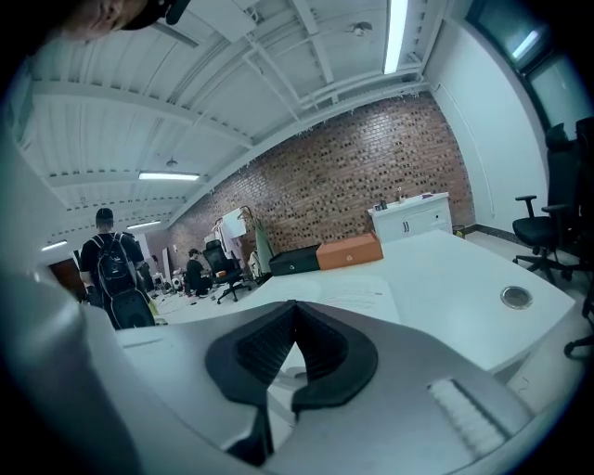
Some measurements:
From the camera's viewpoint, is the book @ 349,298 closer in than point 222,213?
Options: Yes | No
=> Yes
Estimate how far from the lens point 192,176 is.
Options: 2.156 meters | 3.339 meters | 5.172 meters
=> 2.156 meters
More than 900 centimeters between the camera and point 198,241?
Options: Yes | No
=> No
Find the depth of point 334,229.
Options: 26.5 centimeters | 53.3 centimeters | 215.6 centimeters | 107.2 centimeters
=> 215.6 centimeters
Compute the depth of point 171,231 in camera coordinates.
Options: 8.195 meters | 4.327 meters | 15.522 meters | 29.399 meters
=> 4.327 meters
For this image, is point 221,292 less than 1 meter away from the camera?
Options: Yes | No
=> No
